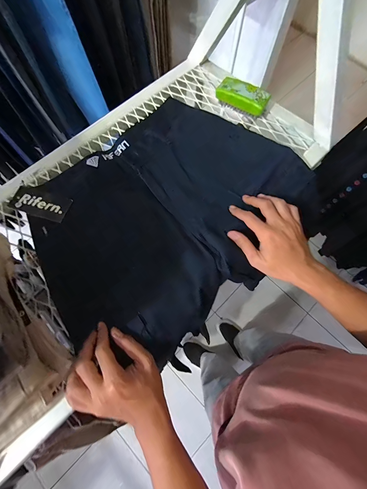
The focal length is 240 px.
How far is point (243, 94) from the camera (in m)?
0.475
